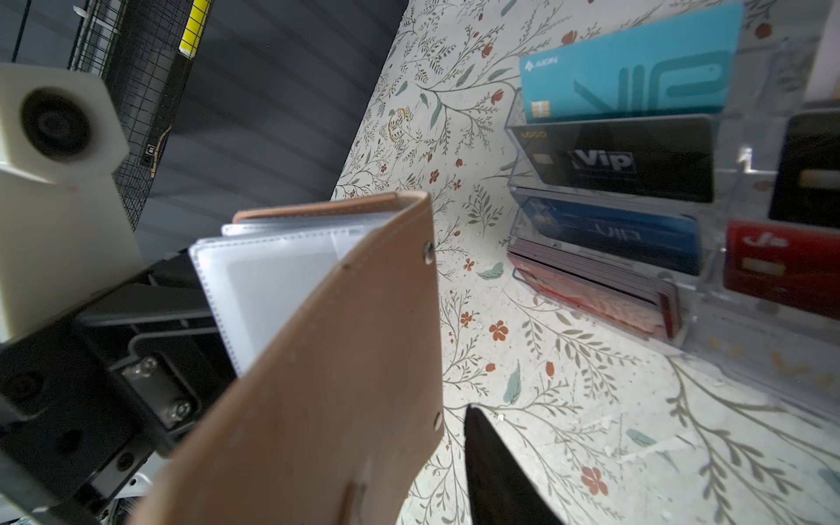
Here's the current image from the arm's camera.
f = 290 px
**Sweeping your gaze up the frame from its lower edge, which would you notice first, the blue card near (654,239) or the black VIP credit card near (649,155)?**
the blue card

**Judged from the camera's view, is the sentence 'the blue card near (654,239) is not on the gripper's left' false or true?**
true

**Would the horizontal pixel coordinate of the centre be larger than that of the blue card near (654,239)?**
no

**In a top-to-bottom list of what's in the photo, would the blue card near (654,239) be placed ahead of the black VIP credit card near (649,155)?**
no

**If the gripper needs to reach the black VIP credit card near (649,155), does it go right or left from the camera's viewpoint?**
right

